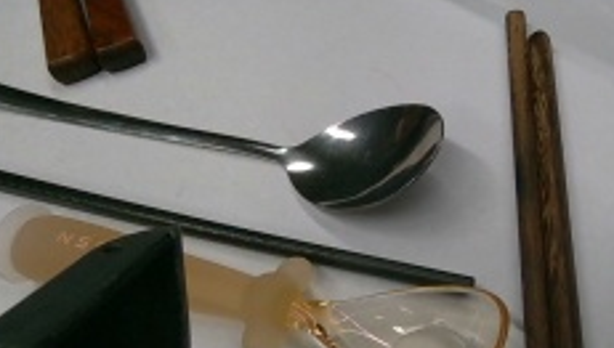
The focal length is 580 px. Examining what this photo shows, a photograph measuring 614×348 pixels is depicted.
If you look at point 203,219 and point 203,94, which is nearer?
point 203,219

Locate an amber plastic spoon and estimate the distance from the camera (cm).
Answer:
(394, 336), 13.0 cm

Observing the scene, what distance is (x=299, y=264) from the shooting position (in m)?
0.146

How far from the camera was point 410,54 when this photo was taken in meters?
0.196

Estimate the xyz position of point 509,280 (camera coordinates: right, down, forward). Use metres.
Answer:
(0.049, 0.026, 0.135)

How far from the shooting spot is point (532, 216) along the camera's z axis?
14.1cm

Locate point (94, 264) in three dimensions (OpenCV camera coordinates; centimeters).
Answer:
(-2.6, 1.2, 7.7)

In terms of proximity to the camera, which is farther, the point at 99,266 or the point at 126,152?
the point at 126,152

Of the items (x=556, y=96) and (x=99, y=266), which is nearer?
(x=99, y=266)

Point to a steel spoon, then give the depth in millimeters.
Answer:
(360, 158), 150 millimeters

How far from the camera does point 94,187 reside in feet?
0.612

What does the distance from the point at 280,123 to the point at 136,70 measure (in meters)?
0.066

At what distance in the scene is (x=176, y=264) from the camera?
0.082m

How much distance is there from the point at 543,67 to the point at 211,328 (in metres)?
0.123

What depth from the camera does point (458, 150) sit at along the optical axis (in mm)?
164

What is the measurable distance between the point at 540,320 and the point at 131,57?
16.7 centimetres

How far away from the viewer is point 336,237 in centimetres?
15.4

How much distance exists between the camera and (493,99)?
17.4 centimetres
